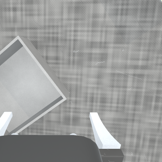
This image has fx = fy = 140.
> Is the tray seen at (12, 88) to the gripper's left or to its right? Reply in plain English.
Left for the tray.
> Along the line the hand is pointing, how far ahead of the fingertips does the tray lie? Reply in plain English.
0.05 m or so.
